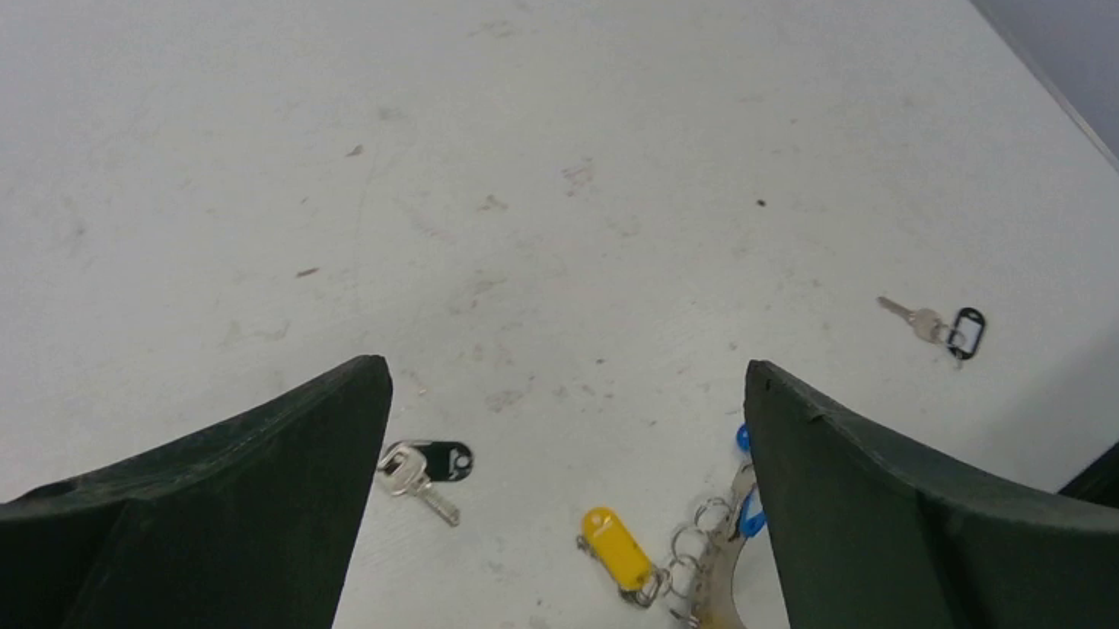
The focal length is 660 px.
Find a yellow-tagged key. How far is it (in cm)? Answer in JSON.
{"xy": [606, 538], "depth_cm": 36.4}
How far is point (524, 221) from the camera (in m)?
0.45
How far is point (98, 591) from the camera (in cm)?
6.3
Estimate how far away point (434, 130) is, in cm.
45.8
